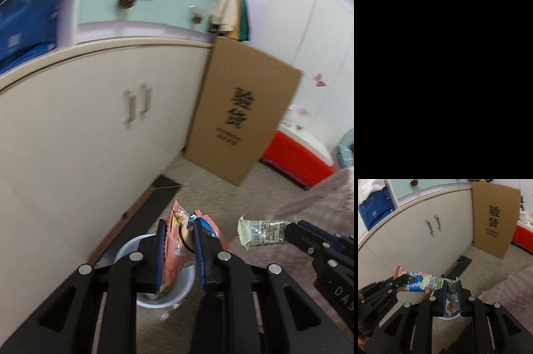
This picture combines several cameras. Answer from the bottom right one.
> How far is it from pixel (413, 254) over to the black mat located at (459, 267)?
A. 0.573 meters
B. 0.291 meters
A.
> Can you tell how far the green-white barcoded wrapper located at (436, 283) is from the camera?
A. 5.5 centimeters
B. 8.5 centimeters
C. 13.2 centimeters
C.
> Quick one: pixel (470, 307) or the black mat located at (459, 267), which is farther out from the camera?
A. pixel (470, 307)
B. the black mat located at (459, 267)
B.
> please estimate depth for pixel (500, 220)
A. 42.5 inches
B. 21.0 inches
B.
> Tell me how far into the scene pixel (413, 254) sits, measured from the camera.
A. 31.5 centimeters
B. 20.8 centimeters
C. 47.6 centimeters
C.
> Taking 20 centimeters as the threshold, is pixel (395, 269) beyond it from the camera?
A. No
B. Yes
B.
